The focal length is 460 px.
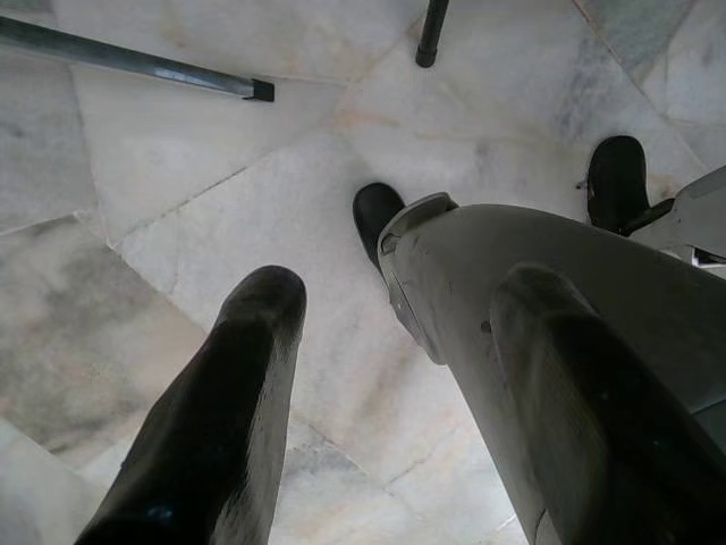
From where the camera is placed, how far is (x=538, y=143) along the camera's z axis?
22.67 inches

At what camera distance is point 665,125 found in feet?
1.890

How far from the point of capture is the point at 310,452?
2.110ft

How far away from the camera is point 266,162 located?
563 mm

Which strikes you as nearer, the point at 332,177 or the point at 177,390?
the point at 177,390

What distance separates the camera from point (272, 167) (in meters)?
0.565

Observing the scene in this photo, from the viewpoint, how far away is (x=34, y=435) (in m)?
0.617

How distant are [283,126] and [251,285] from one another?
1.664ft

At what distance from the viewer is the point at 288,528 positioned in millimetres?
670

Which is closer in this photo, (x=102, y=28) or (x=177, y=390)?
(x=177, y=390)

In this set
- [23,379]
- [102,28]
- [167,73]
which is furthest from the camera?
[23,379]

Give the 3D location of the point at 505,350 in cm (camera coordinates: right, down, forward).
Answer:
(3.0, 1.6, 9.8)

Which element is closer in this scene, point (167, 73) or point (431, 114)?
point (167, 73)

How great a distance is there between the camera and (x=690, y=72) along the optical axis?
56.4 centimetres

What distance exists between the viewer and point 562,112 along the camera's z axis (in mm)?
569

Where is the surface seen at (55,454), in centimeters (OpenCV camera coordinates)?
(-43.7, 25.2, 62.4)

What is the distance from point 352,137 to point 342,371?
0.309 meters

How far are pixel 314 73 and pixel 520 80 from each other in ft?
0.832

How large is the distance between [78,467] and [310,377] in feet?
1.165

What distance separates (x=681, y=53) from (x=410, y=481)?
2.208 feet

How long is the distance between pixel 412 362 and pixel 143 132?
0.451 m

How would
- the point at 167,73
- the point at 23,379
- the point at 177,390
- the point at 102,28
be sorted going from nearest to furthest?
the point at 177,390 → the point at 167,73 → the point at 102,28 → the point at 23,379

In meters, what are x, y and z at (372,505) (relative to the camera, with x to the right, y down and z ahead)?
(0.009, 0.343, 0.667)
